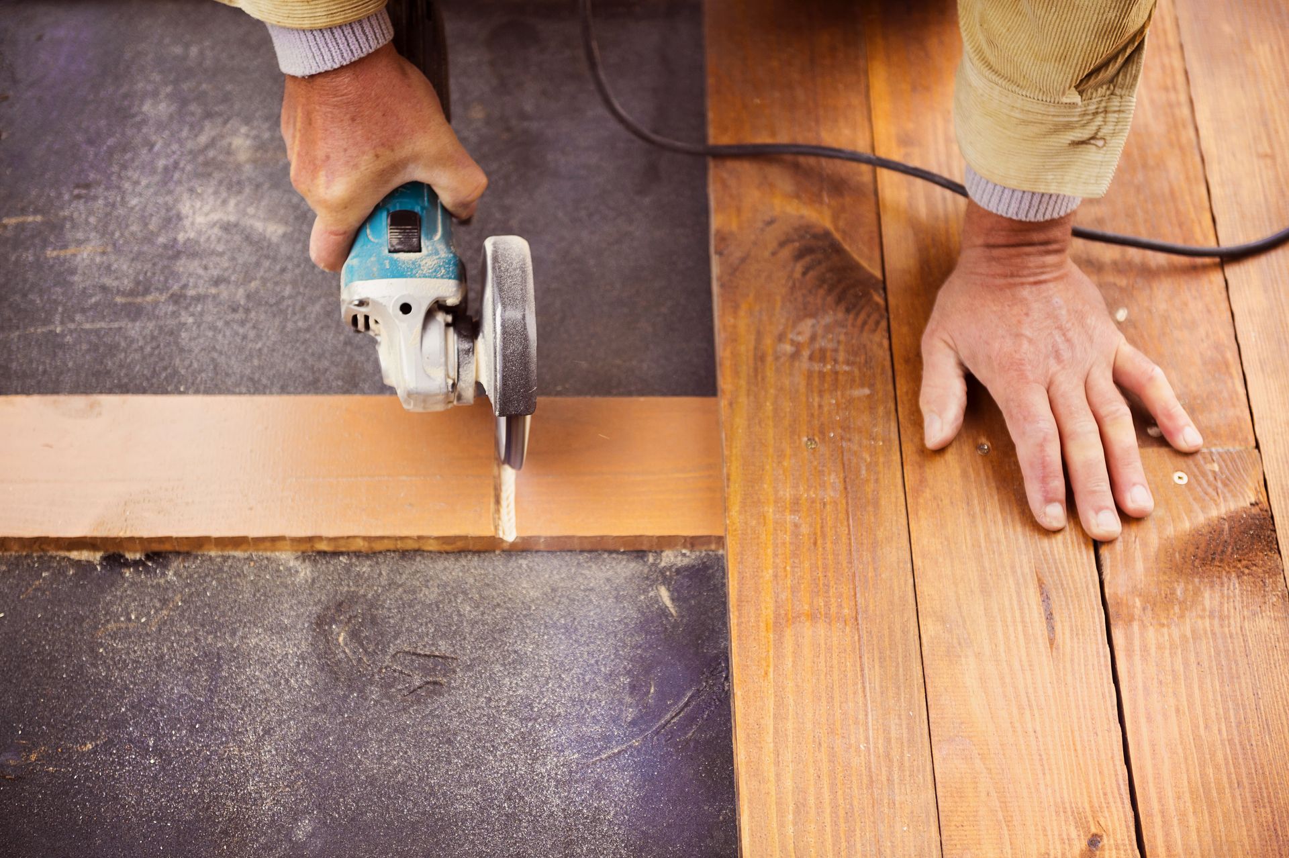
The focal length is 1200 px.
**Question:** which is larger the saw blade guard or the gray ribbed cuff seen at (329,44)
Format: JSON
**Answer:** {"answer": "saw blade guard"}

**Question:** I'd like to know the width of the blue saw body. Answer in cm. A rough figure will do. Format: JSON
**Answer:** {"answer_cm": 7}

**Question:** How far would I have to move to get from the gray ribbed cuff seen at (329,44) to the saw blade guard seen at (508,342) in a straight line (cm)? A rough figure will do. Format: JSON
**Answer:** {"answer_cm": 20}

